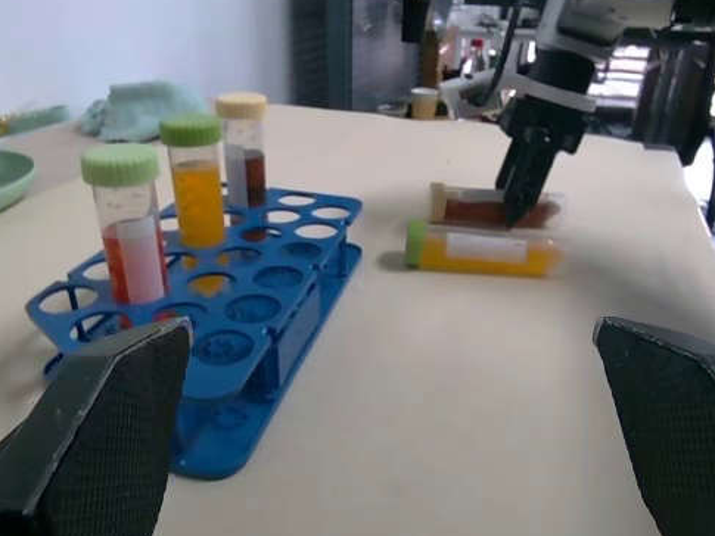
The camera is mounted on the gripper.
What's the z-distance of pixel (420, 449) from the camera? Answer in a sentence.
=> Pixel (420, 449) has a depth from the camera of 26.0 centimetres.
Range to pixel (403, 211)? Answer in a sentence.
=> The picture puts pixel (403, 211) at a depth of 52.0 centimetres.
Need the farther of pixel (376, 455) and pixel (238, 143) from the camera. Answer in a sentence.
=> As for pixel (376, 455) and pixel (238, 143), the farther away is pixel (238, 143).
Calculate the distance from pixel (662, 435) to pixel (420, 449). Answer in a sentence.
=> A string stretched from pixel (662, 435) to pixel (420, 449) would measure 19.0 centimetres.
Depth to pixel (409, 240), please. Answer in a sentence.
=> The distance between the lens and pixel (409, 240) is 41.7 centimetres.
